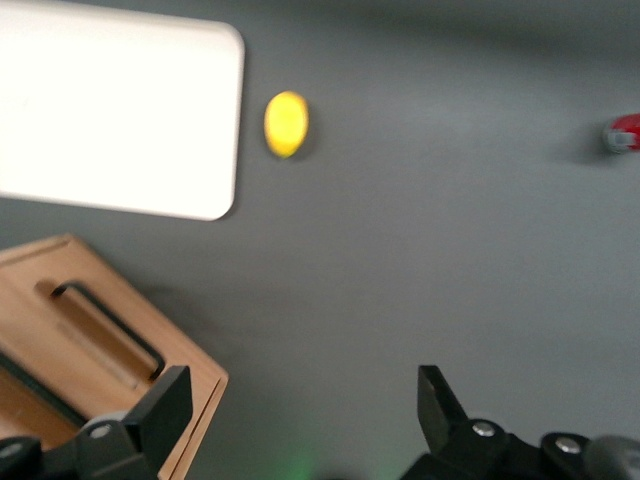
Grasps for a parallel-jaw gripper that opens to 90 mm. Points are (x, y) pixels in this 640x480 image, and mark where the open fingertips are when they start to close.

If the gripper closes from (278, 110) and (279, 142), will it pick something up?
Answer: No

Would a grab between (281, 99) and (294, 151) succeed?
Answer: No

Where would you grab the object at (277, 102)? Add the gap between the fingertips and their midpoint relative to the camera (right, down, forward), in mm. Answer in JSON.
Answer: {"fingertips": [[262, 125], [313, 125]], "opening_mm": 73, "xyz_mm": [-52, -163, 545]}

